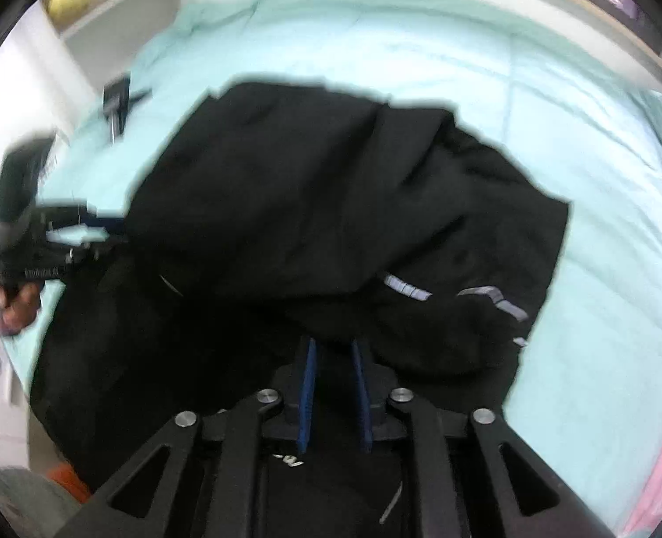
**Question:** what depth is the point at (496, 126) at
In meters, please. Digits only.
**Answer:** 0.265

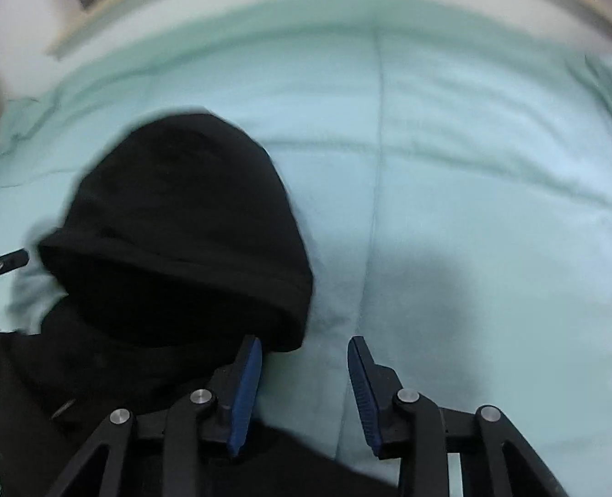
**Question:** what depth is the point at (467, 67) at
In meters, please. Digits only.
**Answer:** 0.272

